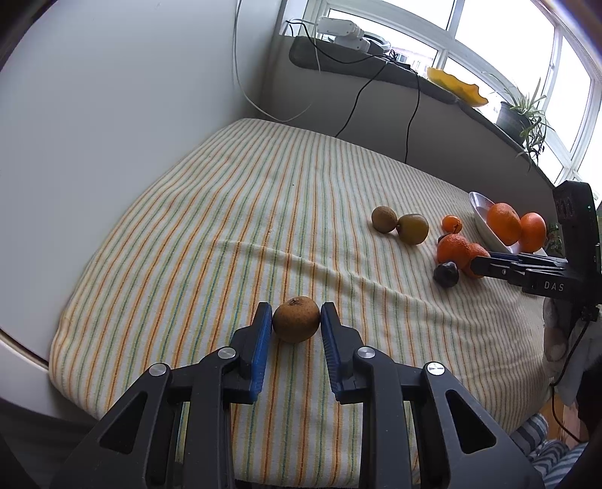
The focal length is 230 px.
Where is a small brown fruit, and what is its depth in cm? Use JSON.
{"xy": [295, 318], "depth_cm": 11.2}
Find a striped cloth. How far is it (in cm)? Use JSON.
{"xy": [244, 210], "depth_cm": 19.6}
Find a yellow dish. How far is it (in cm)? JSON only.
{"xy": [457, 86], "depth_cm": 37.4}
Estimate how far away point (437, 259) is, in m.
0.209
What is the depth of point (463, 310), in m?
0.168
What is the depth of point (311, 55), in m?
0.383
